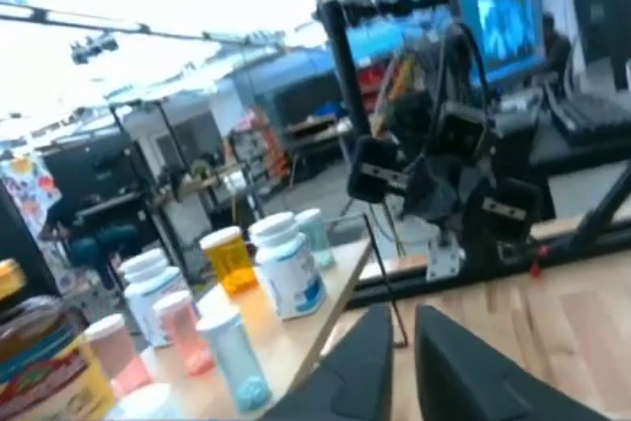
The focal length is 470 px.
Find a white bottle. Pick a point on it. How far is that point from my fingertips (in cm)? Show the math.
Where the fingertips would meet: at (404, 324), depth ≈ 11.0 cm
White bottle: at (285, 262), depth ≈ 38.2 cm
Forward = object depth - fingertip depth = 38.2 - 11.0 = 27.2 cm
Right of the fingertips ≈ -7.2 cm
Down from the fingertips ≈ -0.3 cm
Straight-line distance = sqrt(forward^2 + right^2 + down^2) = sqrt(27.2^2 + (-7.2)^2 + (-0.3)^2) = 28.1 cm
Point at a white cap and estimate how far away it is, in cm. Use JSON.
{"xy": [110, 324], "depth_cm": 35.1}
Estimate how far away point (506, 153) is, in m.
1.04
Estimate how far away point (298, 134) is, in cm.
511.7
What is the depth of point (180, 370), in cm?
37.7
